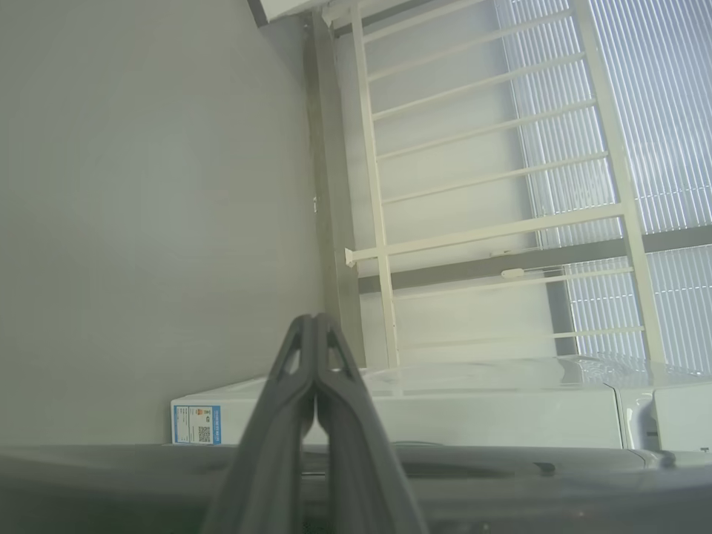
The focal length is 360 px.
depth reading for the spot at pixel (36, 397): 428 millimetres.
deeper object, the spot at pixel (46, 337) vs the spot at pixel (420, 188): The spot at pixel (420, 188).
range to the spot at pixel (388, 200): 1353 millimetres.
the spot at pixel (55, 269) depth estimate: 487 millimetres.
